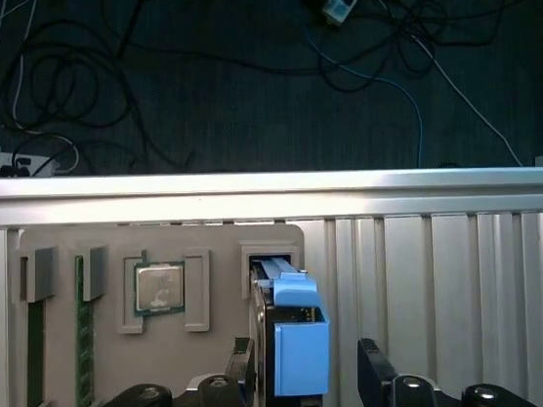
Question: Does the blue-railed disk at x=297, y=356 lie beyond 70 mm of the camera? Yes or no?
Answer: Yes.

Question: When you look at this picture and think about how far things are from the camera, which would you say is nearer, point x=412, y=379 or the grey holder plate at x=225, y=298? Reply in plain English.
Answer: Between point x=412, y=379 and the grey holder plate at x=225, y=298, the one closer to the camera is point x=412, y=379.

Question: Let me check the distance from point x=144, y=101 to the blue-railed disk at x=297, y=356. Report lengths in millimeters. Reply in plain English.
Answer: Measured in 3D, the distance from point x=144, y=101 to the blue-railed disk at x=297, y=356 is 1116 mm.

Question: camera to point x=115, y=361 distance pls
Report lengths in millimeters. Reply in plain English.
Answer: Looking through the camera, point x=115, y=361 is about 284 mm away.

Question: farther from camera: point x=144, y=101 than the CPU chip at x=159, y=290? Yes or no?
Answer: Yes.

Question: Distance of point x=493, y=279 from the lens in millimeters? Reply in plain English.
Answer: The camera is separated from point x=493, y=279 by 310 mm.

